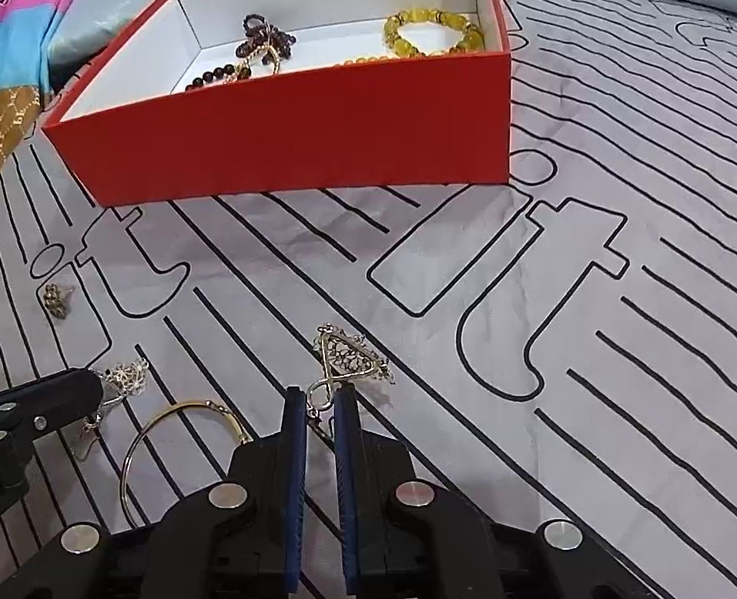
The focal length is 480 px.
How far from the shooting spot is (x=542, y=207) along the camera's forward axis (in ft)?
0.63

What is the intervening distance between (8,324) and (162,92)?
193 mm

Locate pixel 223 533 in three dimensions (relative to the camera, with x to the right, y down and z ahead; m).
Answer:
(-0.022, 0.037, 0.067)

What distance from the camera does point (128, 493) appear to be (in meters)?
0.16

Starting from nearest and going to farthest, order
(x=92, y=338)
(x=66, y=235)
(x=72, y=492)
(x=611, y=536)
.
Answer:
(x=611, y=536) → (x=72, y=492) → (x=92, y=338) → (x=66, y=235)

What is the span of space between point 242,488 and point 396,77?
14.6 cm

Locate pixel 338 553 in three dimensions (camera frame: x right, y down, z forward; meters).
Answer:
(-0.008, 0.082, 0.139)

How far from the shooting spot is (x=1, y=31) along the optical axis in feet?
1.23

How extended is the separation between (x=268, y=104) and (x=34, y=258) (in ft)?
0.60

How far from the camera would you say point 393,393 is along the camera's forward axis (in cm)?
16.5

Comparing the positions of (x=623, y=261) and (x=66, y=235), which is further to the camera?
(x=66, y=235)

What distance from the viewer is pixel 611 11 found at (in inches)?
10.62

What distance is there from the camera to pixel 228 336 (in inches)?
7.39

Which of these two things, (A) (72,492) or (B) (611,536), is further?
(A) (72,492)

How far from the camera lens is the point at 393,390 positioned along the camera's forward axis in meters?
0.17

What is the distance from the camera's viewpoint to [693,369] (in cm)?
14.4

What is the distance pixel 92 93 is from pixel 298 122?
0.486 ft

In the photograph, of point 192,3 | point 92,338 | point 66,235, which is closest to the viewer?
point 92,338

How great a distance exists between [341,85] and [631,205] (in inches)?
5.23

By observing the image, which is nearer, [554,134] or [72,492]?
[72,492]

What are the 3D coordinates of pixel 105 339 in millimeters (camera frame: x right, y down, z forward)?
(-122, 20, 198)

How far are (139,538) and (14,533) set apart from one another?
162 millimetres

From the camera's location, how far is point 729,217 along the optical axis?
0.558 feet
